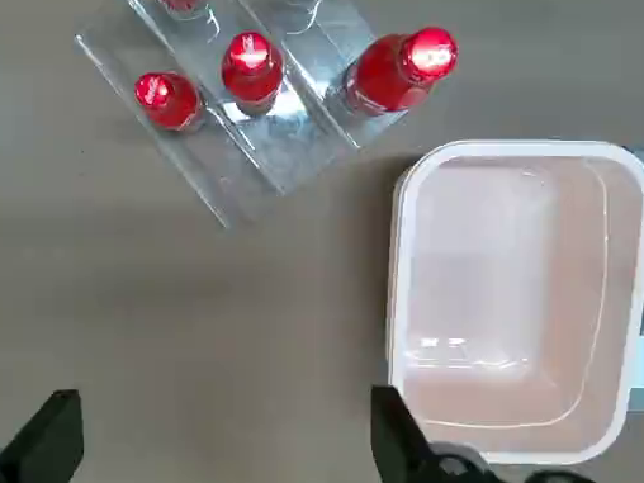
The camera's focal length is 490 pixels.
Prompt: What planar nudge makes the fingers point straight at the slim red Coca-Cola bottle at [251, 61], in inches? Just the number. Positive means left and up.
Response: [-0.1, +5.4]

Prompt: What advance is still needed to bring the fingertips level with the slim red Coca-Cola bottle at [251, 61], in inches? Just the number.
Response: 7.3

